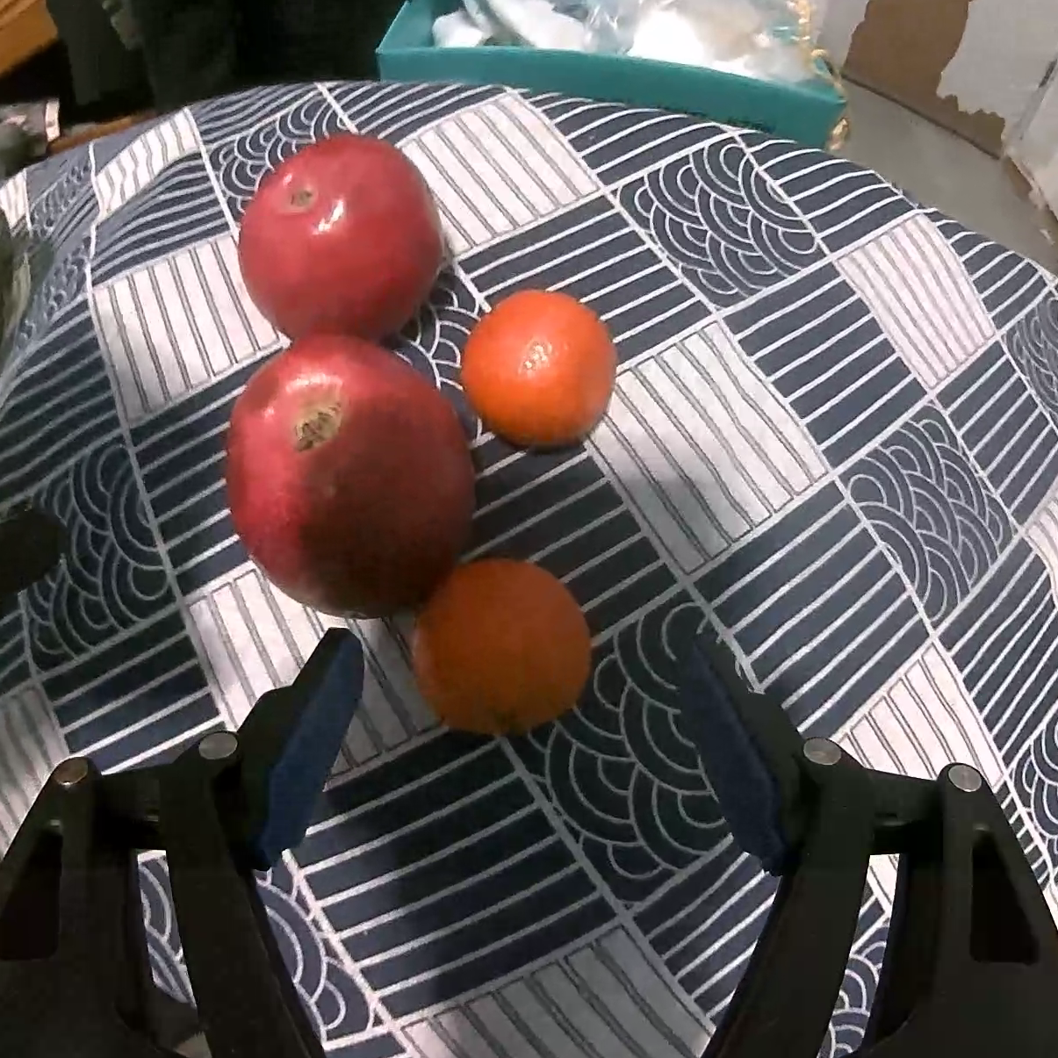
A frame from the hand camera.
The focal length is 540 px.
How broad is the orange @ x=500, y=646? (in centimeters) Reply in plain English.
For the orange @ x=500, y=646, the width is 4 cm.
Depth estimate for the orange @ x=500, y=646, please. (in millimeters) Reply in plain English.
The depth of the orange @ x=500, y=646 is 119 mm.
